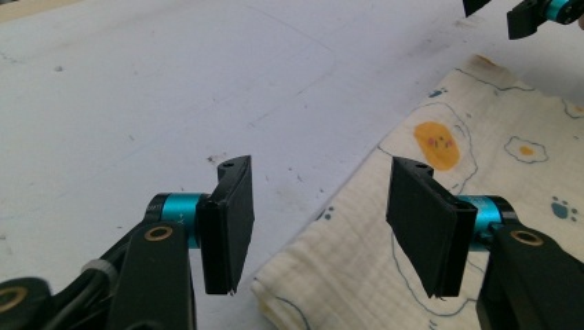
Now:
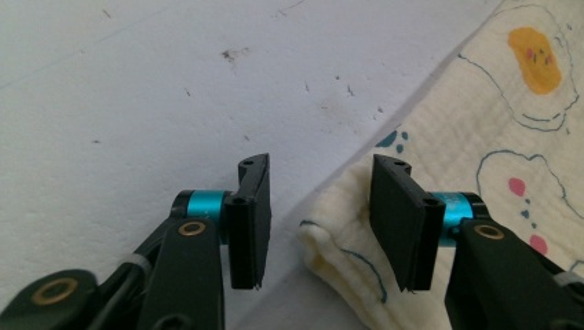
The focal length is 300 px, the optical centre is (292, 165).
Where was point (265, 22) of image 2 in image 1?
[239, 133]
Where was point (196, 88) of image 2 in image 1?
[188, 185]
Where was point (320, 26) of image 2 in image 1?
[279, 132]
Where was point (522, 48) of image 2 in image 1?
[424, 138]
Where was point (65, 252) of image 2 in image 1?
hidden
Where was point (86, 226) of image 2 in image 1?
hidden
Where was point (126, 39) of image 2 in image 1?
[142, 154]
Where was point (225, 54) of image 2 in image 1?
[209, 159]
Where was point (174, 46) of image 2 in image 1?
[174, 156]
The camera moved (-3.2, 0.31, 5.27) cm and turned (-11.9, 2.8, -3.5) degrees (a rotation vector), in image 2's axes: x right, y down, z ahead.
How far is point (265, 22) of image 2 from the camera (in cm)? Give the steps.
In image 1: (239, 133)
Lens distortion: small
With the camera's turn undone = (239, 133) rotated by (11.9, -2.8, 3.5) degrees = (225, 63)
Shift in y = 63 - 22 = 41 px
Pixels from centre = 63 - 165 = -102 px
Depth = (focal length * move down - pixels from centre * move ahead) / shift = (300 * 0.31 - (-102) * 5.27) / 41 = (93 - (-537.54)) / 41 = 630.54 / 41 = 15.4 cm
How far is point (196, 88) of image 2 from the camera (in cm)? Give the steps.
In image 1: (188, 185)
Lens distortion: small
With the camera's turn undone = (188, 185) rotated by (11.9, -2.8, 3.5) degrees = (171, 115)
Shift in y = 115 - 88 = 27 px
Pixels from centre = 115 - 165 = -50 px
Depth = (focal length * move down - pixels from centre * move ahead) / shift = (300 * 0.31 - (-50) * 5.27) / 27 = (93 - (-263.5)) / 27 = 356.5 / 27 = 13.2 cm
